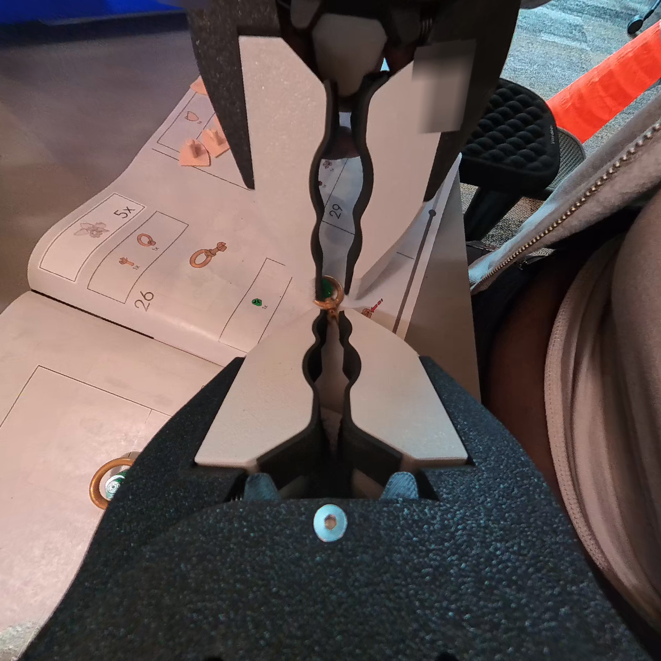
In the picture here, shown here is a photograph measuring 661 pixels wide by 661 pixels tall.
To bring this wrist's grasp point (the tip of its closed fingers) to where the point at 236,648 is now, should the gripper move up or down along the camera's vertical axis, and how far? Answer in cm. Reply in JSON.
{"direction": "down", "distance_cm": 5.2}

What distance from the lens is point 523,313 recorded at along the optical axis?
20.0cm

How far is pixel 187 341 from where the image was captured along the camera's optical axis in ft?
0.44

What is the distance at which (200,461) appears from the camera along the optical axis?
0.06 m

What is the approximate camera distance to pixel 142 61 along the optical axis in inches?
6.87

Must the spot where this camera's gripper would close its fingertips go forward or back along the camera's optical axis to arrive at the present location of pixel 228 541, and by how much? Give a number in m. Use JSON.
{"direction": "back", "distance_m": 0.097}

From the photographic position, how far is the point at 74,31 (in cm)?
17.2

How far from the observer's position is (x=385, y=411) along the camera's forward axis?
0.07 meters

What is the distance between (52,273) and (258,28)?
0.447 feet

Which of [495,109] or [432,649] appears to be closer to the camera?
[432,649]

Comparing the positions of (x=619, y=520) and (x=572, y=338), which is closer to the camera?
(x=619, y=520)

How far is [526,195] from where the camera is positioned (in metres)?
0.28

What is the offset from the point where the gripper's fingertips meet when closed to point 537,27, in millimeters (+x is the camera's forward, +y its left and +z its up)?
(1313, -1086, 1582)

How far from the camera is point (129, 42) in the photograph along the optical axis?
0.18 meters

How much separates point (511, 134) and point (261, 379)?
0.34 meters

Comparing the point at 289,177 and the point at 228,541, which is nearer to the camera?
the point at 228,541

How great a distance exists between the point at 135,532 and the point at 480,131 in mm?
356

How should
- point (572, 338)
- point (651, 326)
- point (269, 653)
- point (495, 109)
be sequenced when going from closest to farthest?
point (269, 653)
point (651, 326)
point (572, 338)
point (495, 109)

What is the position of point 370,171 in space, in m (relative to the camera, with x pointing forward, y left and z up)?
(0.105, -0.015, 0.060)

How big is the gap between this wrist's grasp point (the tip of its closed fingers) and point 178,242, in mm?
89

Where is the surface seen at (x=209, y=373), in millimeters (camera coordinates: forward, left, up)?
(132, 57, -20)

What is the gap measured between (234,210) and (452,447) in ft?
0.51

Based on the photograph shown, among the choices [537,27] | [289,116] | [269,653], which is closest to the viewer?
[269,653]

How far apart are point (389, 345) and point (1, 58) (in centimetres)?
27.3

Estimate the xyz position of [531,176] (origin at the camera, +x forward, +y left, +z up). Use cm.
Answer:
(26.2, -19.0, 14.5)

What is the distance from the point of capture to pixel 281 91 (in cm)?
8.7

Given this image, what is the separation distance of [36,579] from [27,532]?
0.055 feet
